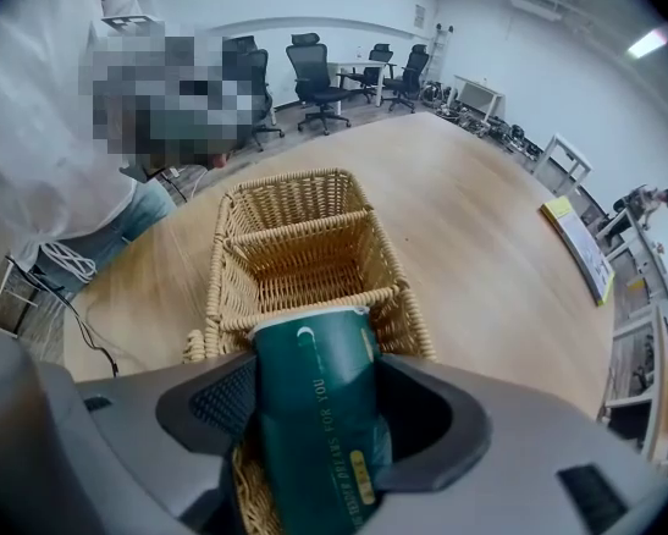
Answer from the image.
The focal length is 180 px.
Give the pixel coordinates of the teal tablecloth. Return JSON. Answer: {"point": null}
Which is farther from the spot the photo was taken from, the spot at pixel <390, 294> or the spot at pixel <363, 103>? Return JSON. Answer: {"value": "spot at pixel <363, 103>"}
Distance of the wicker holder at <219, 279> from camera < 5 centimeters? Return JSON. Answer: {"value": false}
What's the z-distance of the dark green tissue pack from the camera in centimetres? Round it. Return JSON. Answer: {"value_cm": 7}
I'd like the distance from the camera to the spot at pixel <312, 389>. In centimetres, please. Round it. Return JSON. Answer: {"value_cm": 7}
